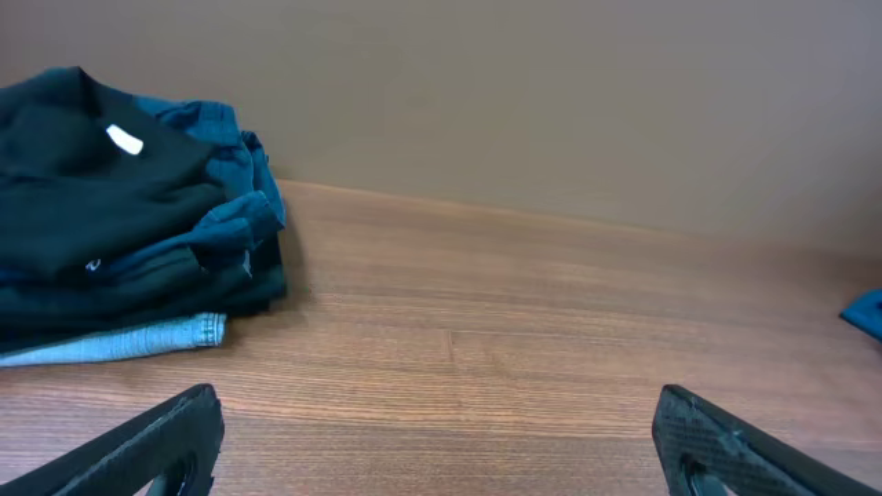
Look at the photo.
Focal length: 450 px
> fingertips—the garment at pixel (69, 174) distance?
roughly 343 mm
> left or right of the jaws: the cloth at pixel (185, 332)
left
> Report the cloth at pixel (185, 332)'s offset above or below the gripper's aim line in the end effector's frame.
116 mm down
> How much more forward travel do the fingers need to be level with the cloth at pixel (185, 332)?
roughly 181 mm
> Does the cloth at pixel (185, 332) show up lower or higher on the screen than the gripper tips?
higher
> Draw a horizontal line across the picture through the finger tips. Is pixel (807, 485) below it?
yes
